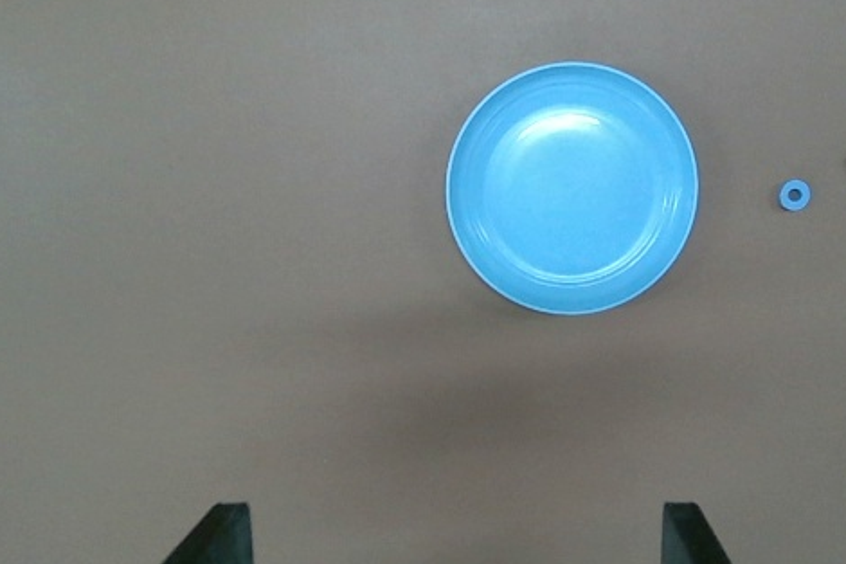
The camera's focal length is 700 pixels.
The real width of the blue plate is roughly 20 cm.
